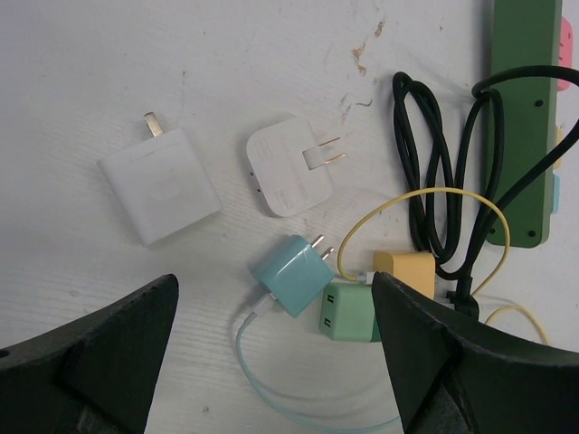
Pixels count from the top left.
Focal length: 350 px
The gripper must shift which way to line up with the green power strip at (527, 26), left or right? Reply in plain English. Answer: Horizontally, the green power strip at (527, 26) is offset from the gripper to the right.
From where this photo was taken, how far away is the green power strip at (527, 26)? Reply in plain English. Answer: From the lens, the green power strip at (527, 26) is about 11.8 inches away.
Can you tell which is nearer the fingertips, the yellow plug at (412, 268) or the blue plug at (294, 273)? Reply in plain English. Answer: Weighing the yellow plug at (412, 268) against the blue plug at (294, 273), the one closer to the hand is the blue plug.
